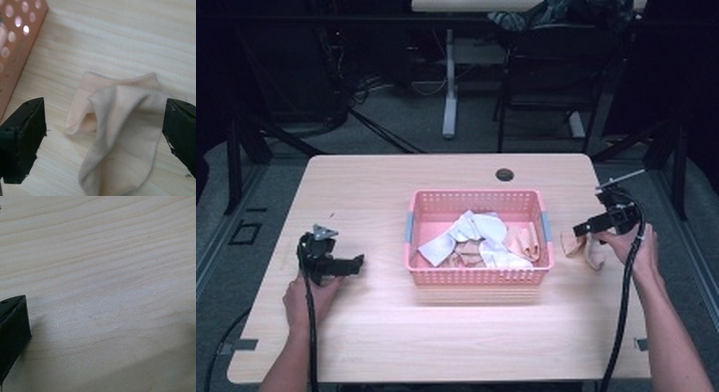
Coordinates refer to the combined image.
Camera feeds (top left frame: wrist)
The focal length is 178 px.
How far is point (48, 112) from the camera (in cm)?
18.2
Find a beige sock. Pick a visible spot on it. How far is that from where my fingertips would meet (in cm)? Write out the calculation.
Where the fingertips would meet: at (102, 108), depth ≈ 11.2 cm
Beige sock: at (120, 135), depth ≈ 16.4 cm
Ahead = object depth - fingertip depth = 16.4 - 11.2 = 5.2 cm
Right of the fingertips ≈ 2.0 cm
Down from the fingertips ≈ 2.8 cm
Distance = √(ahead² + right² + down²) = √(5.2² + 2.0² + 2.8²) = 6.2 cm
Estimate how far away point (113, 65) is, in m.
0.180
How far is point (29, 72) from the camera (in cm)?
19.2
